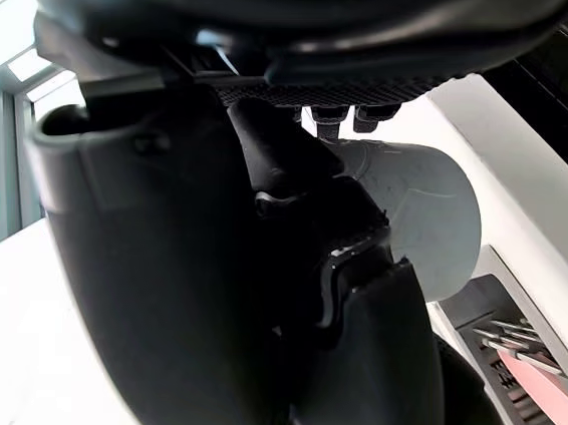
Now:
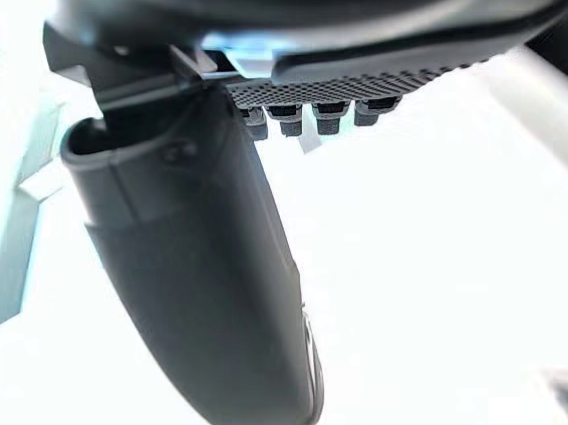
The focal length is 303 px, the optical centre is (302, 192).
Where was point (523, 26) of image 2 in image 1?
on the gripper
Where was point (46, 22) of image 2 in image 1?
on the gripper
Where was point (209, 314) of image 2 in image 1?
on the gripper
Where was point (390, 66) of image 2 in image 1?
on the gripper
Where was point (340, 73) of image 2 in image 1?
on the gripper
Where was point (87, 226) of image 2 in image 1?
on the gripper
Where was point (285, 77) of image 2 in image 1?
on the gripper
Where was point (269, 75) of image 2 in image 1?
on the gripper
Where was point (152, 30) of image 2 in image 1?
on the gripper
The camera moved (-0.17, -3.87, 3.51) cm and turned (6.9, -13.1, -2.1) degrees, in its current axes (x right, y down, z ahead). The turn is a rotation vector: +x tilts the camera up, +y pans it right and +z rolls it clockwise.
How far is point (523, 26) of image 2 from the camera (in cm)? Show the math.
Same point in image 1: it moves with the camera, so can't triangulate
Depth ≈ 4.9 cm
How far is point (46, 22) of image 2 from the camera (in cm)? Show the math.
Same point in image 1: it moves with the camera, so can't triangulate
Depth ≈ 4.6 cm
